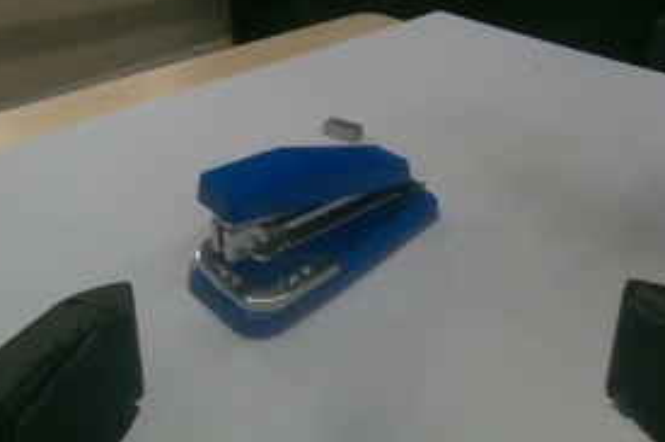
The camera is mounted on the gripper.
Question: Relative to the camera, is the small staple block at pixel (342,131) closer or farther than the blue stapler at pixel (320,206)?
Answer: farther

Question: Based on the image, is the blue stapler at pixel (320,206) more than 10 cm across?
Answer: nope

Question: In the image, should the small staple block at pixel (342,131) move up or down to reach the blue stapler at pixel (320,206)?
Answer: down

